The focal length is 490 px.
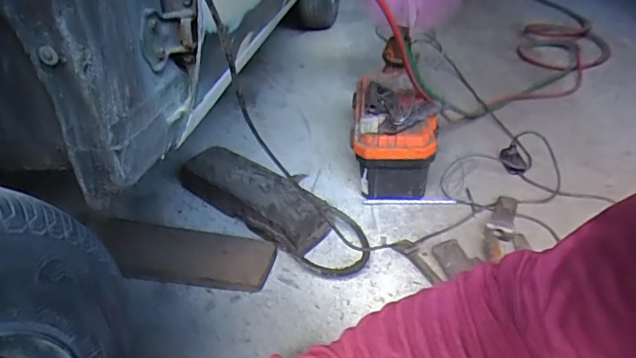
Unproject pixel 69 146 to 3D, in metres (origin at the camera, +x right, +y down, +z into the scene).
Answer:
(-0.289, -0.038, 0.566)

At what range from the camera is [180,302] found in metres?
1.06

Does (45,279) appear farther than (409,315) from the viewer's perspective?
Yes

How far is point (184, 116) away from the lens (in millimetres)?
713

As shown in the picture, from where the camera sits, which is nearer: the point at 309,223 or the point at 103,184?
the point at 103,184

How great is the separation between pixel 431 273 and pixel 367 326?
32.76 inches

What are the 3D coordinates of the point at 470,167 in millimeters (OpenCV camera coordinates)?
(443, -33, 1415)

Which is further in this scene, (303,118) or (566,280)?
(303,118)

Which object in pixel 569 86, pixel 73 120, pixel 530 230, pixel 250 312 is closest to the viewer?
pixel 73 120

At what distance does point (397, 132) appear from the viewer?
1.19 metres

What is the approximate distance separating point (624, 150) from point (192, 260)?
141.0 centimetres

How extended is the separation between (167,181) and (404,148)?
67.1cm

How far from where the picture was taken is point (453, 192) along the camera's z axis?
4.346ft

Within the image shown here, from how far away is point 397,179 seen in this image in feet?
4.14

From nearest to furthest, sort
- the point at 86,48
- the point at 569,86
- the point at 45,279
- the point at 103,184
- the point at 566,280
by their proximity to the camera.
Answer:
the point at 566,280 < the point at 45,279 < the point at 86,48 < the point at 103,184 < the point at 569,86

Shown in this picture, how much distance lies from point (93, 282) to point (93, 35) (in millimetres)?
248

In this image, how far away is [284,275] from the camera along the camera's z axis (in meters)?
1.11

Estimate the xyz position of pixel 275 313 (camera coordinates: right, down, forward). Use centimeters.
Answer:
(-9.0, 28.4, 102.6)

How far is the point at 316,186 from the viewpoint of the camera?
1.38 m

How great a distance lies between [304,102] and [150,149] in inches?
43.66

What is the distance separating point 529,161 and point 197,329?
1.05 meters

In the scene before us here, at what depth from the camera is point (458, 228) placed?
4.027 feet

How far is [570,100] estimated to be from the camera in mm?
1805
